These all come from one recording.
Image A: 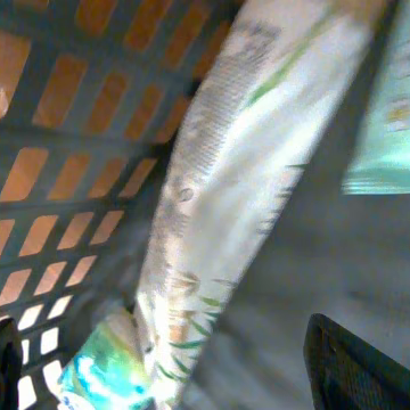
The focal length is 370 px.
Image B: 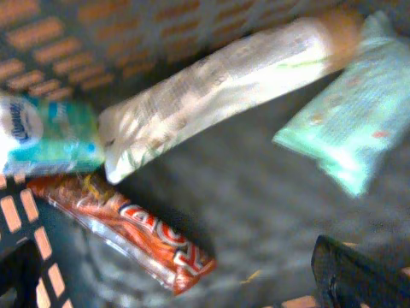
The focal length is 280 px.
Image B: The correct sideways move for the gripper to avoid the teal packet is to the left.
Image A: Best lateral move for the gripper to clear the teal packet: right.
